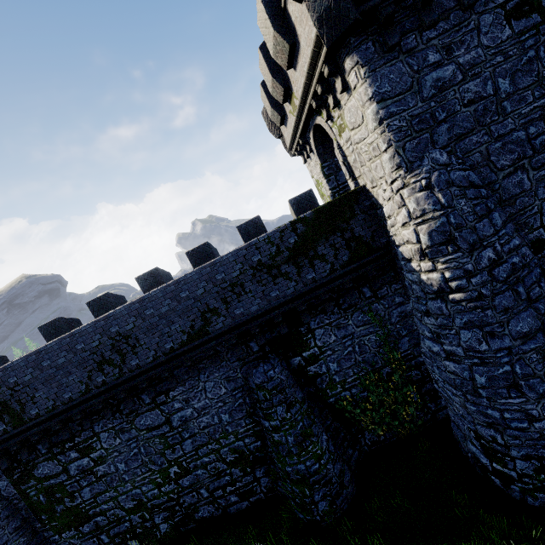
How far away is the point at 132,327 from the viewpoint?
10305mm

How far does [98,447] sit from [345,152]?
15.6 metres

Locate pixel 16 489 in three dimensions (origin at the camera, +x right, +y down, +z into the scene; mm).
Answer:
(-10997, 9314, 11711)

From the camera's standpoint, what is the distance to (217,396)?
1129 centimetres

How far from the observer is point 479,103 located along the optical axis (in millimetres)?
6977

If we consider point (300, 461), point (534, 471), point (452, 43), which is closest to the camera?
point (452, 43)

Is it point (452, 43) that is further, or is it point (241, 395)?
point (241, 395)

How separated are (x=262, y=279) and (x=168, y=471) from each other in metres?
9.39

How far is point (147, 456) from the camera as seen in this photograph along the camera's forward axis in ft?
38.1

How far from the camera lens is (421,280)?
7898 millimetres

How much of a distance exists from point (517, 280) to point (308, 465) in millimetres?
8857

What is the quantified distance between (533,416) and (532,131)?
7.45 meters

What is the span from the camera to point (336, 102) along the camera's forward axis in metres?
8.69

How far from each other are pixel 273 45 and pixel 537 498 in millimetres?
15816

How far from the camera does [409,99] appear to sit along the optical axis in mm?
6934

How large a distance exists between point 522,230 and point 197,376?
11867mm

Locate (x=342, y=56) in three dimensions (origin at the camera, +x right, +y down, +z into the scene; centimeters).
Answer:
(187, -575, 726)

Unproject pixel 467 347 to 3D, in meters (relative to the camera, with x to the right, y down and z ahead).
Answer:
(5.35, 2.05, 7.49)

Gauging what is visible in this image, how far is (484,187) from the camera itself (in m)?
7.22

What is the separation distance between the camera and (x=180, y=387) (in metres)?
11.2

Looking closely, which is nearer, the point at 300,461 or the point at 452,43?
the point at 452,43

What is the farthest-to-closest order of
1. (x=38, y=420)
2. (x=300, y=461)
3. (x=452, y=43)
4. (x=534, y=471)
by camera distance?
(x=38, y=420) > (x=300, y=461) > (x=534, y=471) > (x=452, y=43)

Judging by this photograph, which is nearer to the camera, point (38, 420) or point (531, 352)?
point (531, 352)
